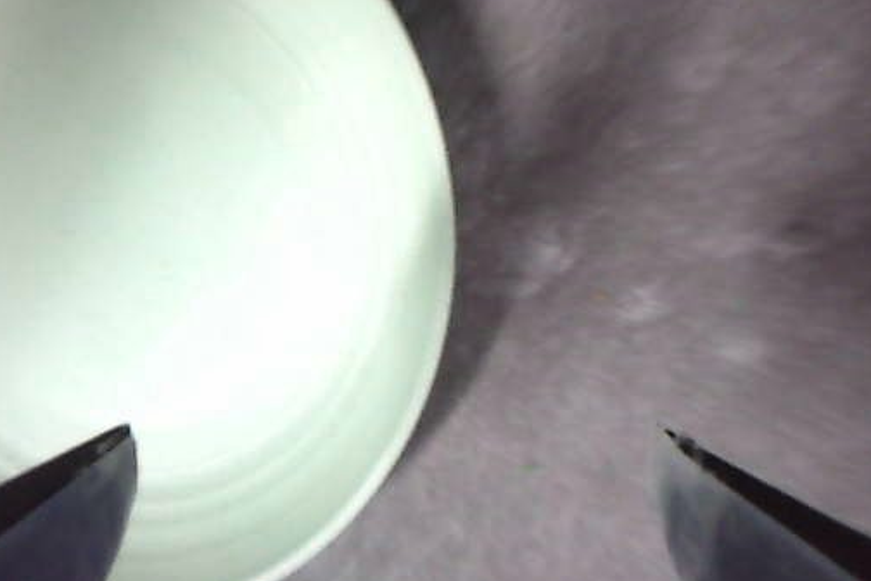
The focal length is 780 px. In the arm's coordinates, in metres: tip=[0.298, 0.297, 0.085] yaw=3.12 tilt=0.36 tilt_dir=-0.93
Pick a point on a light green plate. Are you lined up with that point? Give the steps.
Light green plate: at (137, 230)
Where the gripper would land: (467, 374)
Error right in the image ≈ -0.092 m
Error up in the image ≈ 0.036 m
Image right, in the arm's axes = (cos(yaw), sin(yaw)) = (cos(3.12), sin(3.12)) = (-1.000, 0.022)
Image up, in the arm's axes = (-sin(yaw), cos(yaw)) = (-0.022, -1.000)
Move = error right × image right + error up × image up = -0.092 × (-1.000, 0.022) + 0.036 × (-0.022, -1.000) = (0.091, -0.038) m
Target = tip + move = (0.298, 0.297) + (0.091, -0.038) = (0.389, 0.259) m
Length of the move = √(0.091² + (-0.038)²) = 0.099 m
Lined up (within 0.02 m)? 0.099 ≥ 0.02, so no
